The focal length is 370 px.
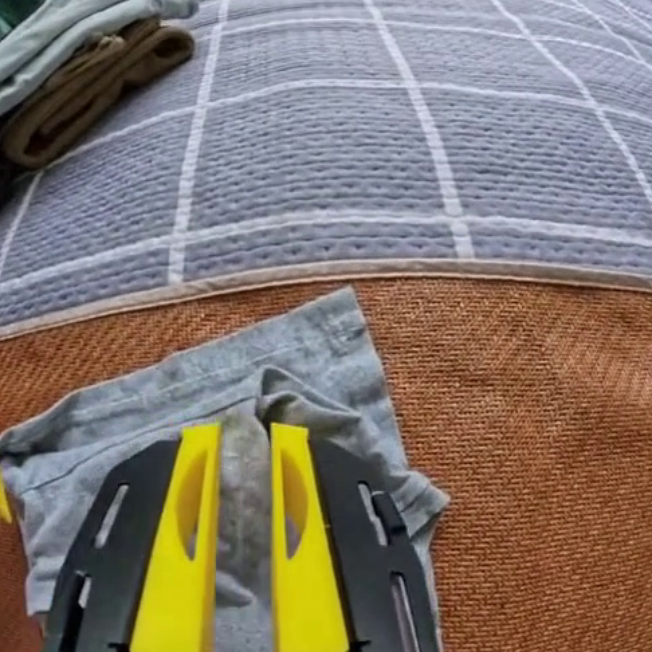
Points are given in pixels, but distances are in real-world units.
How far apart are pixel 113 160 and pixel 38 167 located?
0.130 metres

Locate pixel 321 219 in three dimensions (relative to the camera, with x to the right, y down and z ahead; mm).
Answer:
(-2, -82, 291)

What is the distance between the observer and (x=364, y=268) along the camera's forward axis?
26.8 centimetres

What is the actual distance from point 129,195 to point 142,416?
21.7 centimetres

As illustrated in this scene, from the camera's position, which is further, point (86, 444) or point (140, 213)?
point (140, 213)

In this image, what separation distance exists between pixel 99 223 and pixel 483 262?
12.78 inches

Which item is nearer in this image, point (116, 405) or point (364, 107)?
point (116, 405)

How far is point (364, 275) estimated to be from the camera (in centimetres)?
26.5

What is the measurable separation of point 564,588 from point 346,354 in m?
0.207

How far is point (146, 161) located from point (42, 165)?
0.178 metres

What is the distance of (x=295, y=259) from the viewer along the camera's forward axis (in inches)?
10.90

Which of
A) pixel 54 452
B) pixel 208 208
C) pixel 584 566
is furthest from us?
pixel 208 208

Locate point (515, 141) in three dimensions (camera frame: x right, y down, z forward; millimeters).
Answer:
(180, -183, 330)

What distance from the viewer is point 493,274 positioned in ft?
0.869

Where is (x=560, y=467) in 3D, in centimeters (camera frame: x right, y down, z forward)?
(15.3, 7.8, 20.8)

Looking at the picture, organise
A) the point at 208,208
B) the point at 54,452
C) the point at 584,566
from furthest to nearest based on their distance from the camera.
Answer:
the point at 208,208 → the point at 54,452 → the point at 584,566

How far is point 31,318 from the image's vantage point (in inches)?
11.02

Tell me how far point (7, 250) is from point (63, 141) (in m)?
0.159

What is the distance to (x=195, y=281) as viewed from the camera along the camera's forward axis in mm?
275

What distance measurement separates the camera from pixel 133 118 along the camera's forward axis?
38.5 cm

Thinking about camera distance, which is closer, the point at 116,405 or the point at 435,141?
the point at 116,405

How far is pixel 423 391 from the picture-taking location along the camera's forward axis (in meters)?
0.233

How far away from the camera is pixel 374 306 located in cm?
26.0
